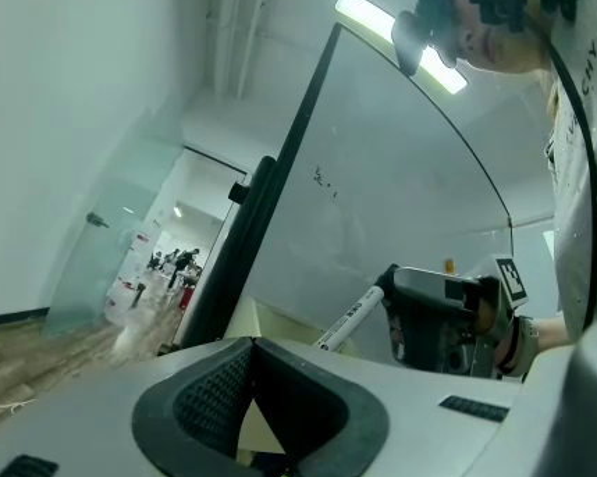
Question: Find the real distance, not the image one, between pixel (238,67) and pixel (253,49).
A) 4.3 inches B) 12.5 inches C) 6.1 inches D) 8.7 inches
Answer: B)

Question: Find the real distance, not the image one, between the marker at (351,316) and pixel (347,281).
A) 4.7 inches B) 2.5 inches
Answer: A)

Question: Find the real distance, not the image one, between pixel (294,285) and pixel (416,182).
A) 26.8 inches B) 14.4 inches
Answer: B)

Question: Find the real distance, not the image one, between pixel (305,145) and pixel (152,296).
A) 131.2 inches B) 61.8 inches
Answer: A)

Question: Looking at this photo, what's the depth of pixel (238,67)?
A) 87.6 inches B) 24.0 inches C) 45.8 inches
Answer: A)

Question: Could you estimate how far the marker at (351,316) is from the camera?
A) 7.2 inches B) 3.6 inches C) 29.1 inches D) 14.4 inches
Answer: A)

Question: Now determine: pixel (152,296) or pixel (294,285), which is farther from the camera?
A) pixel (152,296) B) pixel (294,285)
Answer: A)

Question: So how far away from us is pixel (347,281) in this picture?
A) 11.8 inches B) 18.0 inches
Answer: A)

